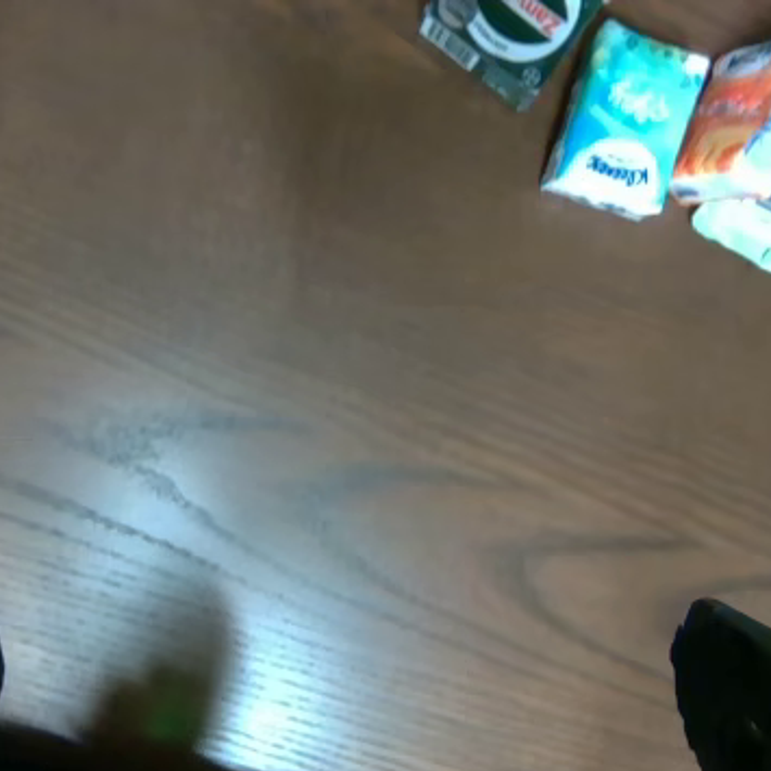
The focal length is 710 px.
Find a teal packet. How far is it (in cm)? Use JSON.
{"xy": [637, 90], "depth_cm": 31.4}
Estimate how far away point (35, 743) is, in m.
0.353
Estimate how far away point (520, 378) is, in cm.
35.6
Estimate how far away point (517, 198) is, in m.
0.345
